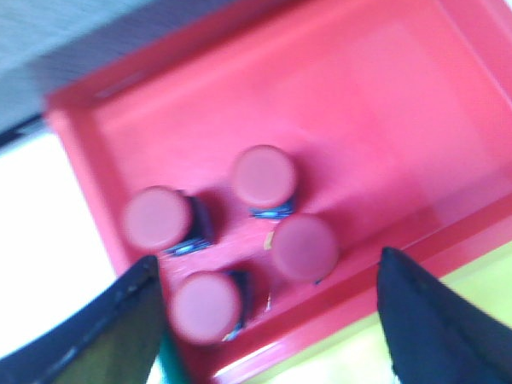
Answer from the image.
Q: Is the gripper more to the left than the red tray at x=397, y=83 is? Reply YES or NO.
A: YES
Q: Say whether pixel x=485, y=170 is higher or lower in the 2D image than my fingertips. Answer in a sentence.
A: Pixel x=485, y=170 is higher in the 2D image.
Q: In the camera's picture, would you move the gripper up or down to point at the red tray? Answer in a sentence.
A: Go up to aim at the red tray.
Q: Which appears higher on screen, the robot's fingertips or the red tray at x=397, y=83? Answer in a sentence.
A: The red tray at x=397, y=83 is higher in the image.
